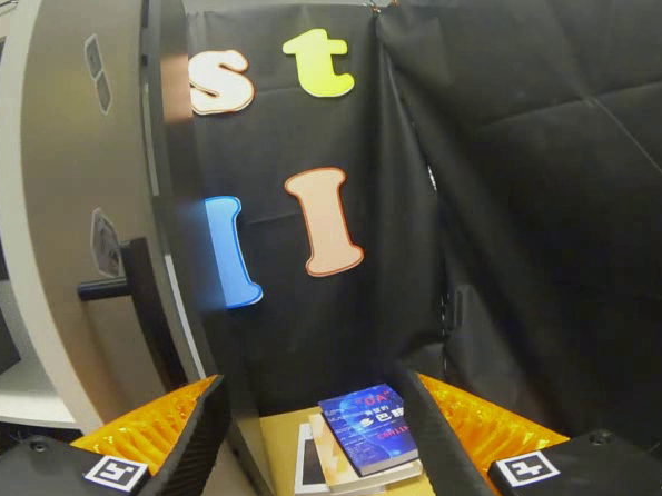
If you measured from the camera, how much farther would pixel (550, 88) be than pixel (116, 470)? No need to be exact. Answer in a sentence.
That's about 0.45 m.
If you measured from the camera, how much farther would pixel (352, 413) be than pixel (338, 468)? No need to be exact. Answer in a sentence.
That's about 0.13 m.
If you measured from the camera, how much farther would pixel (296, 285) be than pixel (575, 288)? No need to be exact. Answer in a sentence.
That's about 0.30 m.
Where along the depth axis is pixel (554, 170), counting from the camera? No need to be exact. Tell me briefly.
Roughly 0.57 m.
